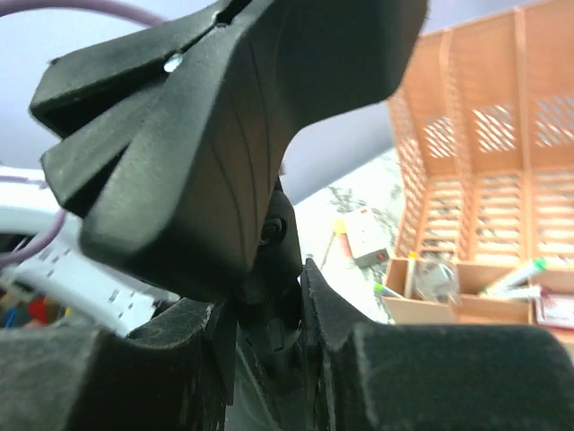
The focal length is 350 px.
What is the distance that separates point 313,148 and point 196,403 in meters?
0.764

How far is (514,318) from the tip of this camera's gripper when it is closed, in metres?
0.411

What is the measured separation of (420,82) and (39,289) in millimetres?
612

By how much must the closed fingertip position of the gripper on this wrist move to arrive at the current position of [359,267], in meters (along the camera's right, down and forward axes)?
(0.127, 0.066, 0.467)

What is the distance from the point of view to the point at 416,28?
7.7 cm

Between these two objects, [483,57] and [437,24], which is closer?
[483,57]

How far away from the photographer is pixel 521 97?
49.9 cm

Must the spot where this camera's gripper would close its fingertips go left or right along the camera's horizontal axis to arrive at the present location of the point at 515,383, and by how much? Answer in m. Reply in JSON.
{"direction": "right", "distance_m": 0.026}

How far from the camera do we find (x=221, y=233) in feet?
0.182

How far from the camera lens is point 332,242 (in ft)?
2.237

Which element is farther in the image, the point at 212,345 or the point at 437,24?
the point at 437,24

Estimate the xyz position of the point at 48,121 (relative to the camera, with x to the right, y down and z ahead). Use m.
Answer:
(-0.046, -0.019, 0.067)

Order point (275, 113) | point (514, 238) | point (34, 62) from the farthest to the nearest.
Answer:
point (34, 62) → point (514, 238) → point (275, 113)

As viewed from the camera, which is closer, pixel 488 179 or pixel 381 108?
pixel 488 179

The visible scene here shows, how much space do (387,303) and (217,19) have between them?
17.64 inches

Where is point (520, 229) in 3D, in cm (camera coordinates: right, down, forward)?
(35.1, 1.7, 52.9)

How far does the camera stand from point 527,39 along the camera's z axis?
0.444 metres

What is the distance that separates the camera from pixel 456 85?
50.7 centimetres

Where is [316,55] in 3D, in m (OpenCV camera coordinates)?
(0.005, -0.032, 0.069)

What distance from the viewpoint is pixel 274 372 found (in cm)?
12.3

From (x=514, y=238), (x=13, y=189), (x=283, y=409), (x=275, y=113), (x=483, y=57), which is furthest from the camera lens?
(x=514, y=238)

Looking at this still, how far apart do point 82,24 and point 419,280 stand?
64.4cm

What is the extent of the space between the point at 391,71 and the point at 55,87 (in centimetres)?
6.7

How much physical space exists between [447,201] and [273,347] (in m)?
0.588

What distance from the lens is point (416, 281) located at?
46.0cm

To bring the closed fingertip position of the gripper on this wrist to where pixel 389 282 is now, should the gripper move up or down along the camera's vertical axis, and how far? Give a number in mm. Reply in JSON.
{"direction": "down", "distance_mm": 68}

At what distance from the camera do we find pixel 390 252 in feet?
1.991
